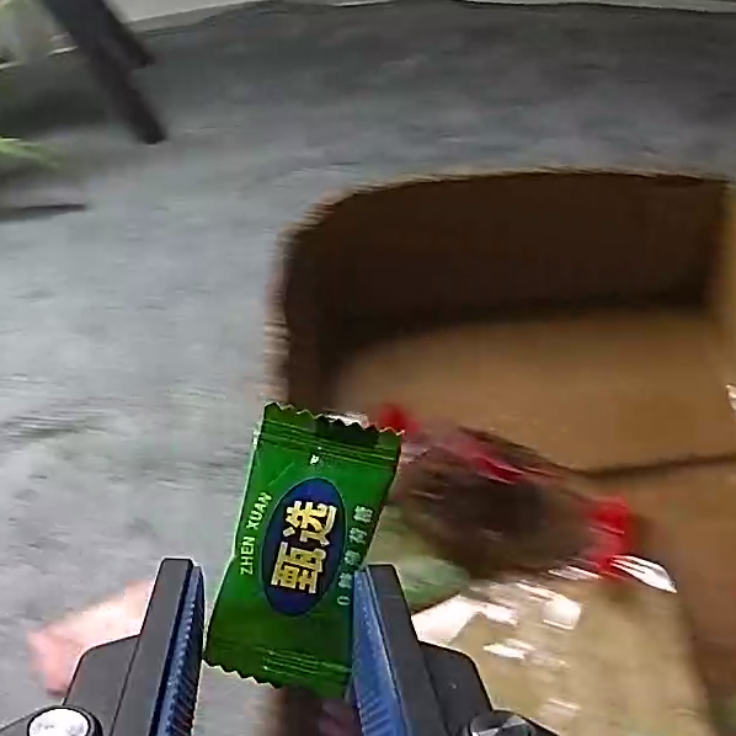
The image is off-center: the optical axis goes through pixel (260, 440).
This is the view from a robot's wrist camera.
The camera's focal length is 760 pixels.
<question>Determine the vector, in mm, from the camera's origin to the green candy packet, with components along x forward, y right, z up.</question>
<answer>(124, 7, -26)</answer>
